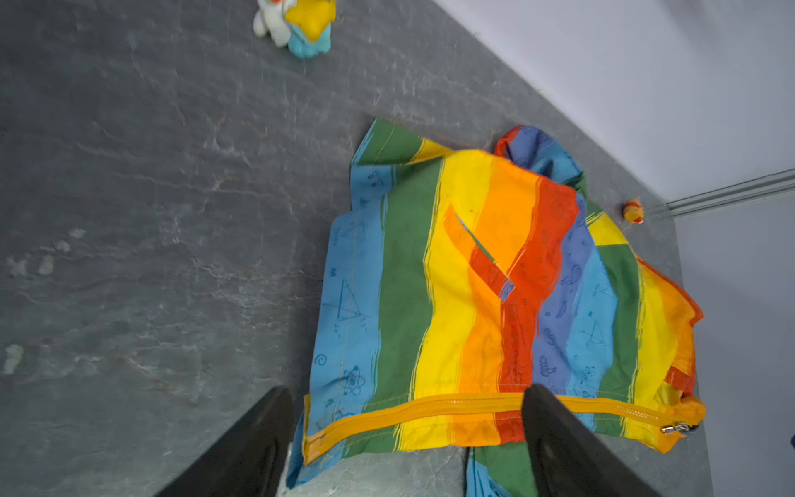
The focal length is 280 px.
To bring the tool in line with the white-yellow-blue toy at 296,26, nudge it left.
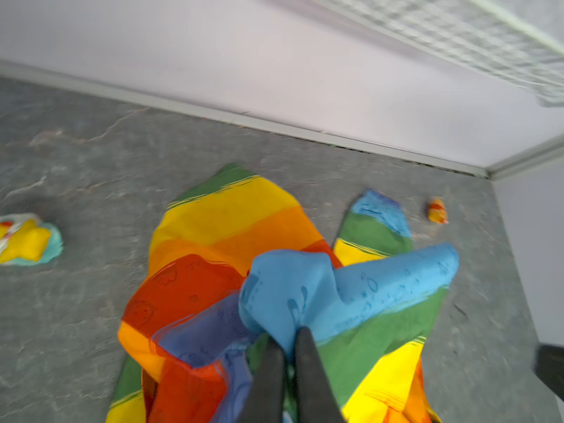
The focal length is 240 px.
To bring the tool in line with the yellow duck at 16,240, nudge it left.
